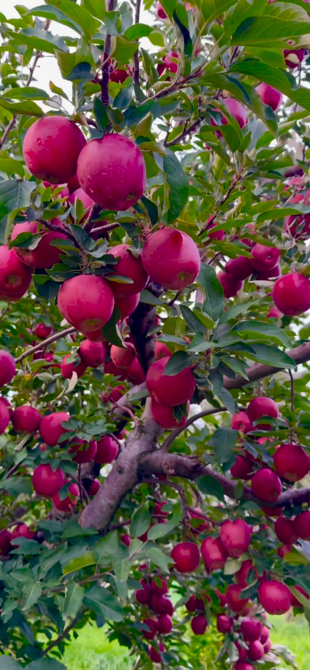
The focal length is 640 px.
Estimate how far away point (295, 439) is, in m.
1.302
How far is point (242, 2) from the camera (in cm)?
63.0
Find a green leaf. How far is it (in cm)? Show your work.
Location: (175, 185)
Opposite edges: (172, 151), (177, 218)
Apparent size = √((177 − 172)² + (218 − 151)²) = 67 px
True size ≈ 7.1 cm
Depth = focal length × true size / apparent size = 640 × 7.1 / 67 = 67.8 cm
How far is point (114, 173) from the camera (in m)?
0.652
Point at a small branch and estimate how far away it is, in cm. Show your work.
Location: (45, 343)
Opposite edges: (15, 360), (73, 327)
Apparent size = √((73 − 15)² + (360 − 327)²) = 67 px
True size ≈ 11.7 cm
Depth = focal length × true size / apparent size = 640 × 11.7 / 67 = 111.8 cm
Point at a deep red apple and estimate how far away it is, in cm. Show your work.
Location: (112, 171)
Opposite edges: (100, 138), (126, 209)
Apparent size = √((126 − 100)² + (209 − 138)²) = 76 px
True size ≈ 7.8 cm
Depth = focal length × true size / apparent size = 640 × 7.8 / 76 = 65.7 cm
